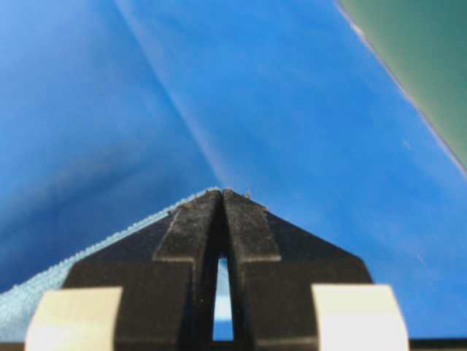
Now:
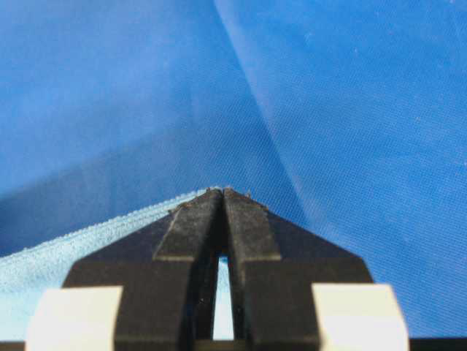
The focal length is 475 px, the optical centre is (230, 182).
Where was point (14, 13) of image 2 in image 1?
out of view
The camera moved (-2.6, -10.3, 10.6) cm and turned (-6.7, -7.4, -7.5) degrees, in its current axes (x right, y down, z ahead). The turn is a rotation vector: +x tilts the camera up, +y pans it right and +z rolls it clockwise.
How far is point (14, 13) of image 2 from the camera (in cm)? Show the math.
Same point in image 1: out of view, so can't triangulate
Estimated depth ≈ 26.0 cm
